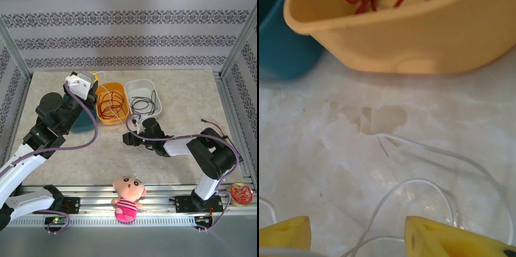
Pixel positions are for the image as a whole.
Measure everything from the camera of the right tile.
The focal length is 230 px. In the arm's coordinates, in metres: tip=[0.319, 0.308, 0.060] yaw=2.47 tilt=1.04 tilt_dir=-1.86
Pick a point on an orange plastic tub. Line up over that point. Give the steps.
Orange plastic tub: at (432, 40)
Spot straight below the gripper: (401, 236)
Gap right in the picture ≈ 0.044 m
Gap up in the picture ≈ 0.083 m
Picture right, in the arm's axes = (cos(yaw), sin(yaw)) = (cos(2.47), sin(2.47)) = (-0.783, 0.622)
Picture up, in the arm's axes = (-sin(yaw), cos(yaw)) = (-0.622, -0.783)
Move = gap right × picture right + gap up × picture up = 0.044 × (-0.783, 0.622) + 0.083 × (-0.622, -0.783) = (-0.086, -0.038) m
Goal = tip + move = (0.319, 0.308) + (-0.086, -0.038) = (0.233, 0.270) m
Distance to move = √((-0.086)² + (-0.038)²) = 0.094 m
Lined up to begin with (within 0.02 m)? 0.094 ≥ 0.02, so no
